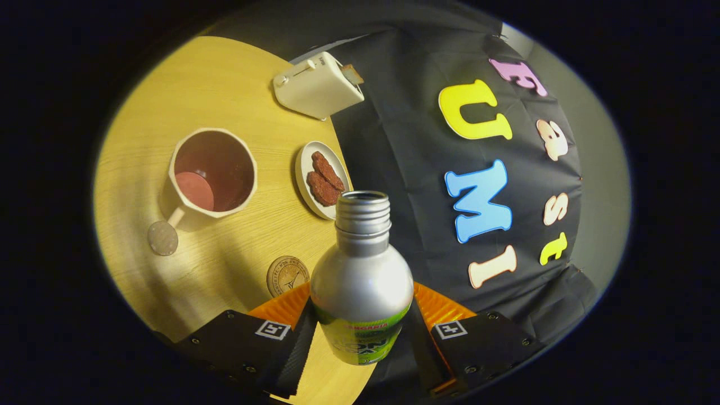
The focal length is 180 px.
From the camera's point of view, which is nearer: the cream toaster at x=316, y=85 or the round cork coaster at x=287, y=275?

The round cork coaster.

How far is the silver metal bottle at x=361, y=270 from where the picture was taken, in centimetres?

9.0 centimetres.

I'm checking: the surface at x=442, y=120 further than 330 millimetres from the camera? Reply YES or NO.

YES.

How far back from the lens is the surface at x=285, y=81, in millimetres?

283 millimetres.

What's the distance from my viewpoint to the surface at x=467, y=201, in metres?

0.654 metres.

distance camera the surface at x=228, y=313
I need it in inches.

2.5 inches.

